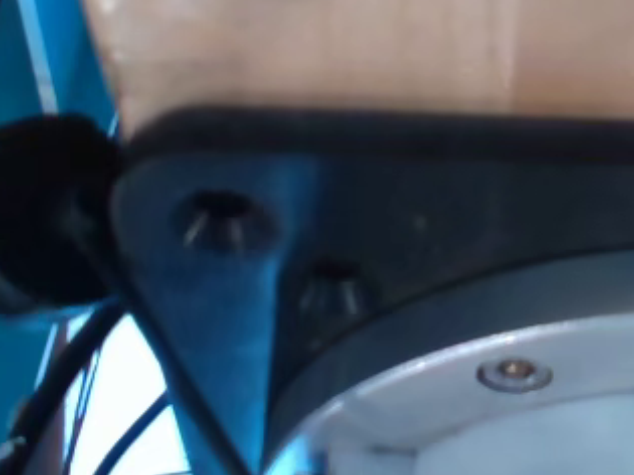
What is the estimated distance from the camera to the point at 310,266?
0.15 metres

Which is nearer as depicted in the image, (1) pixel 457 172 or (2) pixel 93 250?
(1) pixel 457 172

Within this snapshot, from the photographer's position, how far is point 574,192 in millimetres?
129

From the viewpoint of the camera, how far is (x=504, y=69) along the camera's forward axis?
0.12 meters

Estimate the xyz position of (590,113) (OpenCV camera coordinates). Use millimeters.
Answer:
(29, -13, 128)

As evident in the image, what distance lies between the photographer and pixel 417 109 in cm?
13.0

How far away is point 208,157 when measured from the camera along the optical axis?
13.1 cm

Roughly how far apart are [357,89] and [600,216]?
30 millimetres

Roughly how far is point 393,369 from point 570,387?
0.80 inches

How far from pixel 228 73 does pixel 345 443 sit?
0.05 metres

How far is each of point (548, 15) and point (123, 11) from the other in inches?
1.65

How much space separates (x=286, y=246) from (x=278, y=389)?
0.02 metres

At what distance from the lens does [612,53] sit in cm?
12.0

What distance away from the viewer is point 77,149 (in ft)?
0.50

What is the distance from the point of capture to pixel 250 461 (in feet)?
0.55

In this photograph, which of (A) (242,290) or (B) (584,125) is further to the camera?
(A) (242,290)

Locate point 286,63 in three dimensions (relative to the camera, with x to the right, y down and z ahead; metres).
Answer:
(-0.003, -0.018, 0.126)

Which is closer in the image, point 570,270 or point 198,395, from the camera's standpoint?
point 570,270

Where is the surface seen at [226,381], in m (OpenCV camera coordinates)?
(-0.012, 0.019, 0.168)

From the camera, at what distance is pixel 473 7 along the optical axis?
0.384ft
